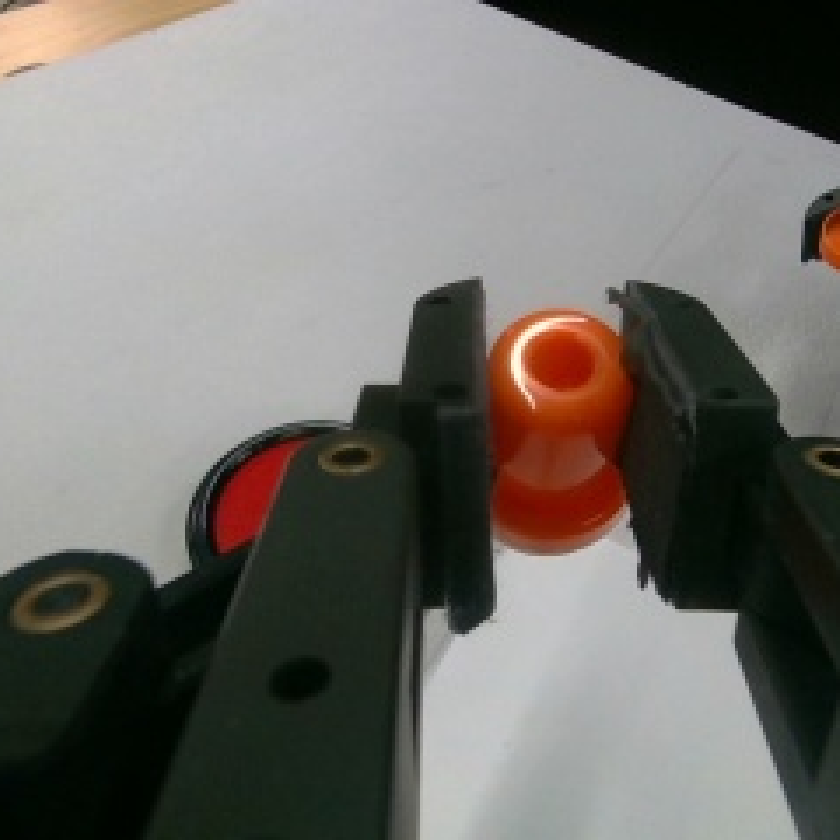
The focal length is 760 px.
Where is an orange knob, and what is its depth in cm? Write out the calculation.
Pixel: (554, 404)
Edges: (561, 309), (561, 551)
Size in the image = 551 - 309 = 242 px
Actual size: about 3.2 cm
Depth = focal length * actual size / size in the image = 760 * 3.2 / 242 = 10.0 cm
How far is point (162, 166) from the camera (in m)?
0.319
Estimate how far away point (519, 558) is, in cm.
22.3
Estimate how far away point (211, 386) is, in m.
0.244
